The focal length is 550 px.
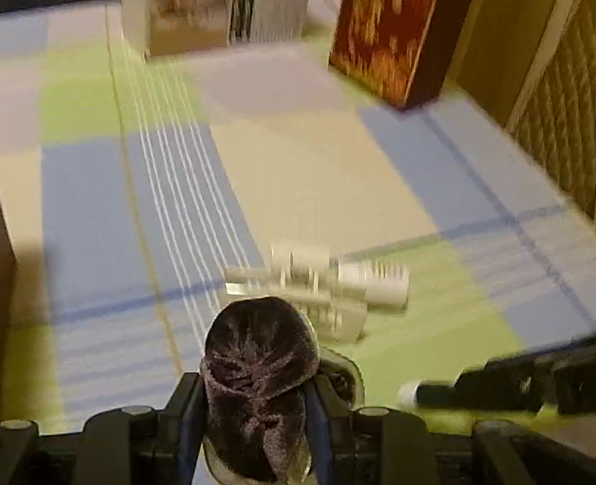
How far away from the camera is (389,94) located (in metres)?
0.54

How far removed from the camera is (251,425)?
0.443 feet

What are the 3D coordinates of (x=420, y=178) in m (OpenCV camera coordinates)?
(0.108, -0.056, 0.477)

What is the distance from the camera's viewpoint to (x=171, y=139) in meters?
0.46

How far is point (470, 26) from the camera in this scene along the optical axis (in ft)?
2.99

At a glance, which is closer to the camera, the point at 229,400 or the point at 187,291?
the point at 229,400

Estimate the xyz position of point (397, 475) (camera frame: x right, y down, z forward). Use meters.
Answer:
(0.016, 0.036, 0.079)

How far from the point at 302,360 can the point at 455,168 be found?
1.285ft

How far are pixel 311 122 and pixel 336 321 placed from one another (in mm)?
237

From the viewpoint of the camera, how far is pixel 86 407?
0.922ft

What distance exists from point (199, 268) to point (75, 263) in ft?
0.28

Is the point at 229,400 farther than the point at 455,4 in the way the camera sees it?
No

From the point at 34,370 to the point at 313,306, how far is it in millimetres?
167

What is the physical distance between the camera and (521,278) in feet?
1.35

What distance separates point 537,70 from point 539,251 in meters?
0.71

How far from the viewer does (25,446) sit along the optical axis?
8.1 centimetres

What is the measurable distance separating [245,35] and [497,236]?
13.34 inches

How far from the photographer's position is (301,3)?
0.58 metres

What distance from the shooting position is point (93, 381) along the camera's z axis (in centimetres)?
29.3

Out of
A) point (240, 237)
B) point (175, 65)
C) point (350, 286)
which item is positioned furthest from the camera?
point (175, 65)

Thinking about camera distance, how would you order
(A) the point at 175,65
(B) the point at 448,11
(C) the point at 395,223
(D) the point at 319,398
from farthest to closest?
1. (A) the point at 175,65
2. (B) the point at 448,11
3. (C) the point at 395,223
4. (D) the point at 319,398

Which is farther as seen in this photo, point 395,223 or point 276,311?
point 395,223

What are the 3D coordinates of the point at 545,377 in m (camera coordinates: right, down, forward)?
(0.089, 0.047, 0.180)
